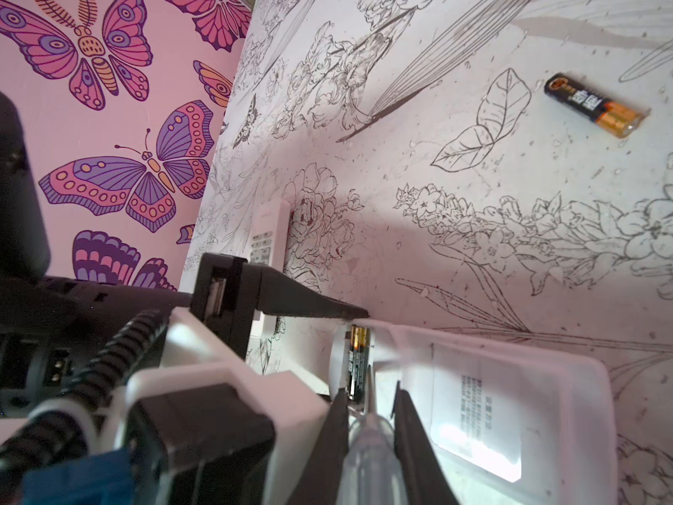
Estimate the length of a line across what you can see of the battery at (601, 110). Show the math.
Real span ≈ 4.3 cm
Edges: (546, 83), (635, 127)
Span in the image = √((635 − 546)² + (127 − 83)²) = 99 px
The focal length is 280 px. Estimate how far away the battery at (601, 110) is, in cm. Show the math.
Depth = focal length × real span ÷ span in the image = 280 × 4.3 ÷ 99 = 12.2 cm
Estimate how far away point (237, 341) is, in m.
0.138
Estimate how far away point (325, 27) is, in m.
0.340
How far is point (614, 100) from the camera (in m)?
0.128
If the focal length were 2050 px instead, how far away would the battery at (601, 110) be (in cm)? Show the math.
Depth = focal length × real span ÷ span in the image = 2050 × 4.3 ÷ 99 = 89.0 cm
